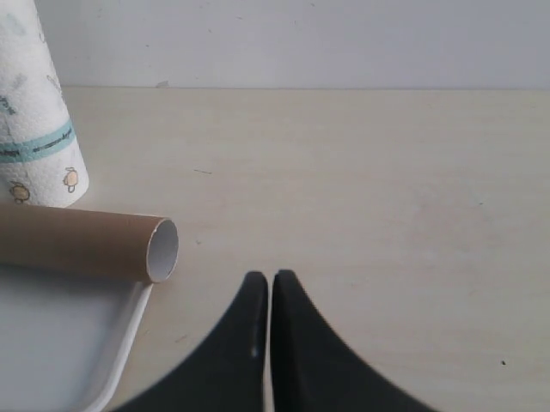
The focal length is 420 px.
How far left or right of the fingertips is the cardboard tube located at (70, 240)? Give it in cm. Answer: 14.5 left
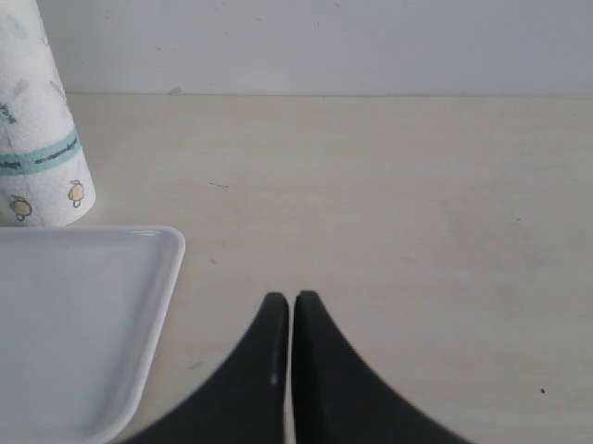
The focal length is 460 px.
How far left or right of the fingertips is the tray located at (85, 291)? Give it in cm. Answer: 15.9 left
